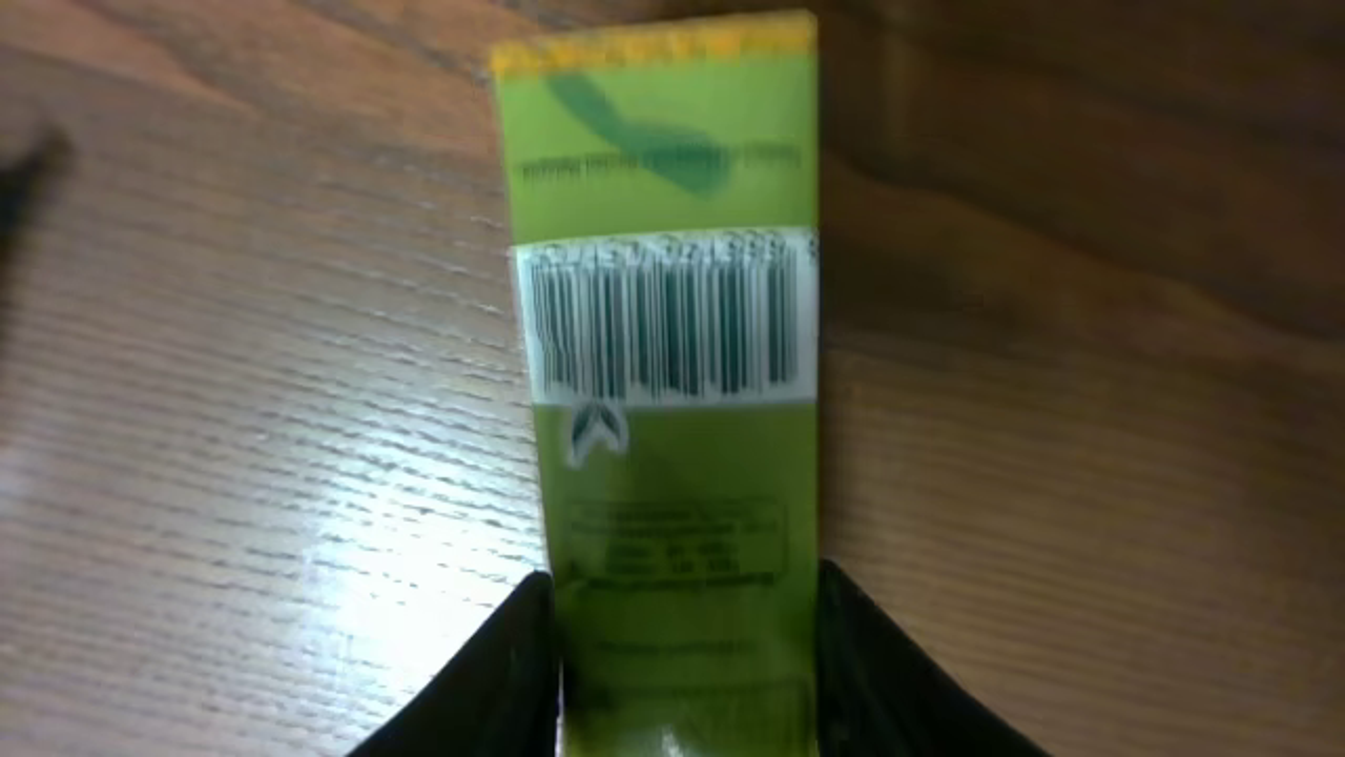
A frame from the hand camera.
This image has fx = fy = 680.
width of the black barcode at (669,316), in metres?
About 0.020 metres

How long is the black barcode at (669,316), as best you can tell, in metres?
About 0.036 metres

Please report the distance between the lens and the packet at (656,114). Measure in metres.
About 0.078 metres

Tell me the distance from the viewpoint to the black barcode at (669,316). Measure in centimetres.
About 8.2 centimetres

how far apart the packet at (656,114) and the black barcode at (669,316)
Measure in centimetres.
About 2.3 centimetres

